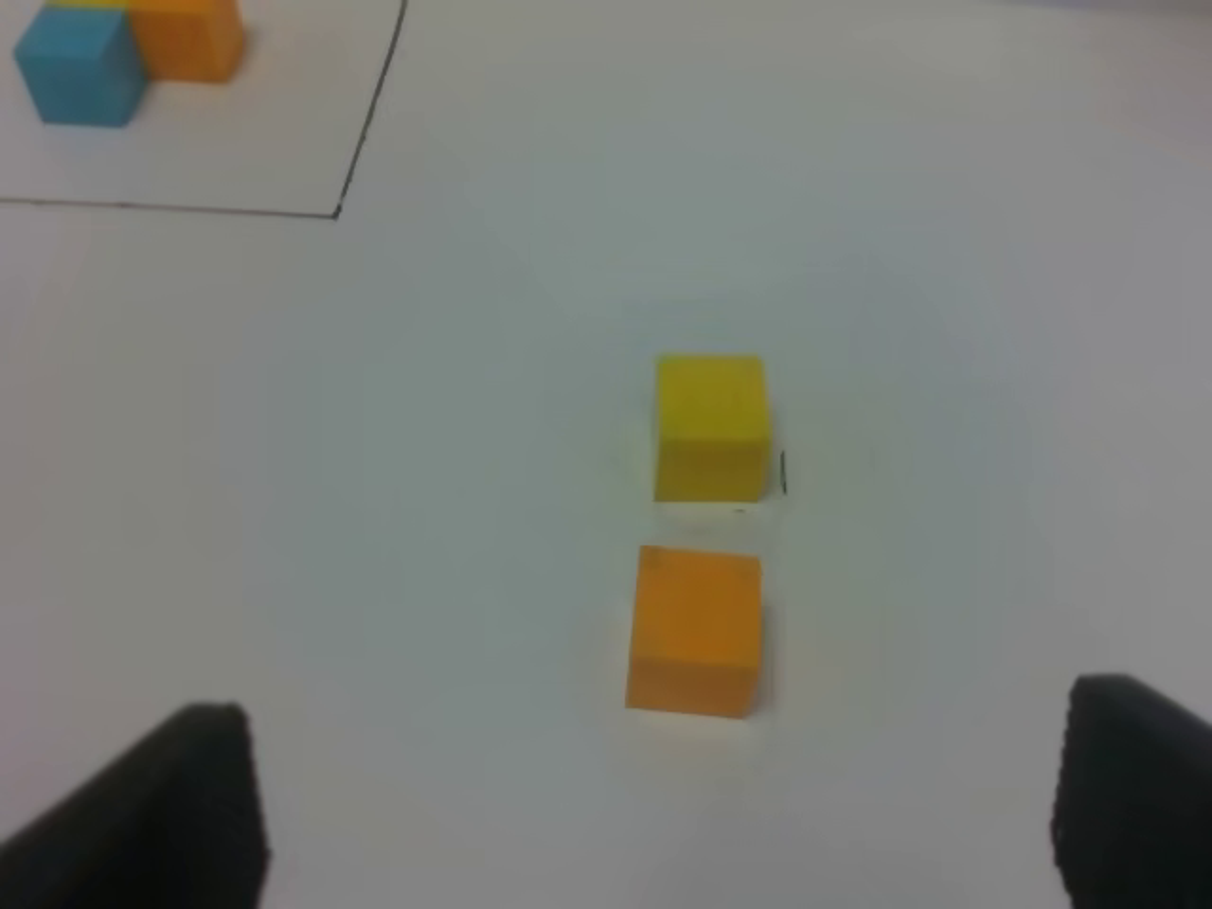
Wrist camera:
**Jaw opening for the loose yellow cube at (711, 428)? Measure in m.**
0.040 m

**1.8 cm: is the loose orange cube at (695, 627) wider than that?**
Yes

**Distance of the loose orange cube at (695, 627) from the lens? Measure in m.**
0.356 m

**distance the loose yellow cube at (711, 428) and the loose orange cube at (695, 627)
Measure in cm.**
8.0 cm

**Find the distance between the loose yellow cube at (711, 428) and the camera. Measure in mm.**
403 mm

